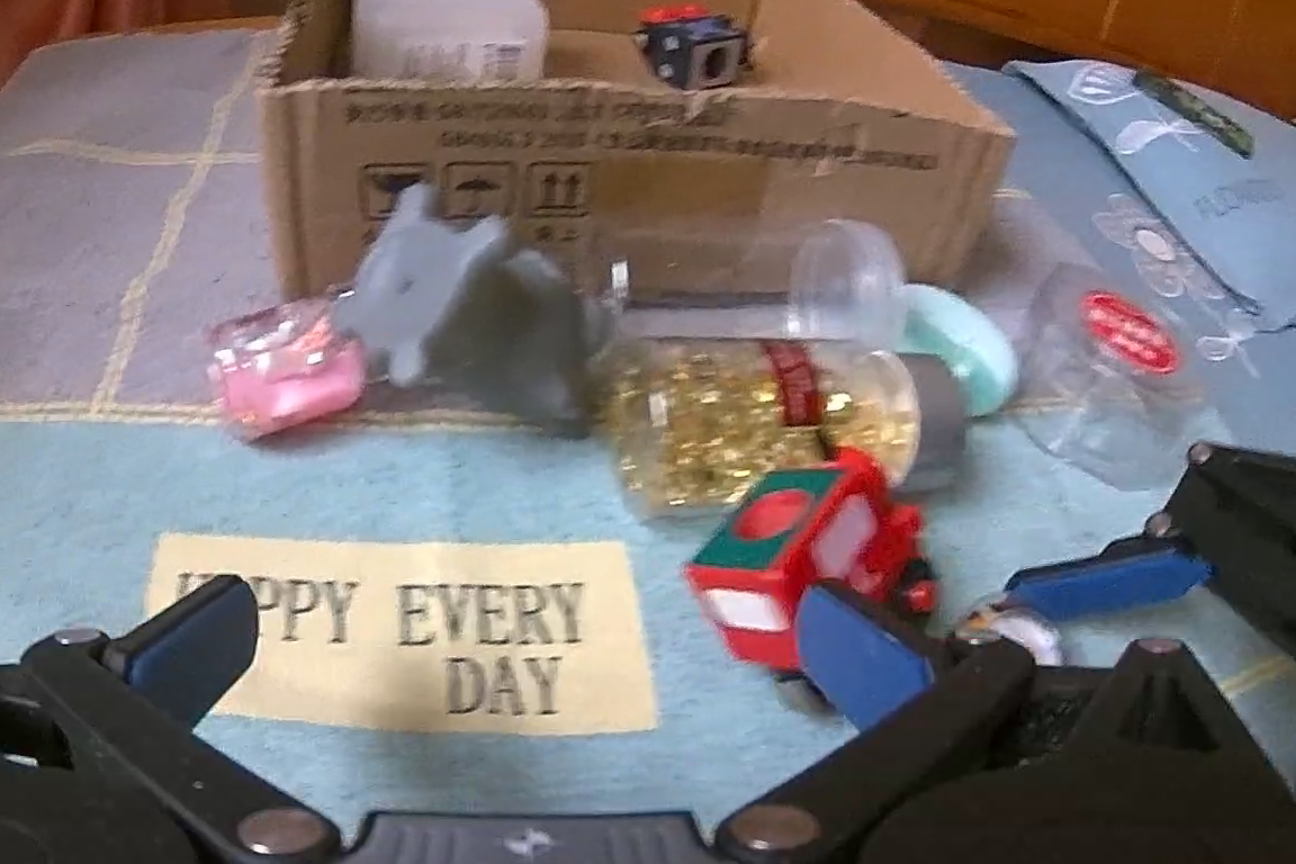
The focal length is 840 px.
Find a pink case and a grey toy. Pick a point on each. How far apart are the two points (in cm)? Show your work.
Pink case: at (286, 368), depth: about 21.4 cm
Grey toy: at (471, 317), depth: about 18.9 cm
Gap across the image: about 5.2 cm
Depth gap = 21.4 - 18.9 = 2.5 cm
Straight-line distance = sqrt(gap across the image^2 + depth gap^2) = sqrt(5.2^2 + 2.5^2) = 5.8 cm
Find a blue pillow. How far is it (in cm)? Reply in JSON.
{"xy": [1214, 205], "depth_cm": 58.2}
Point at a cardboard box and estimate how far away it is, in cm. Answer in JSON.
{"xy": [629, 171], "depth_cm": 24.3}
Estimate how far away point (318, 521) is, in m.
0.21
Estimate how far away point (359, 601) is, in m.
0.19
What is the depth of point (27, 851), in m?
0.05
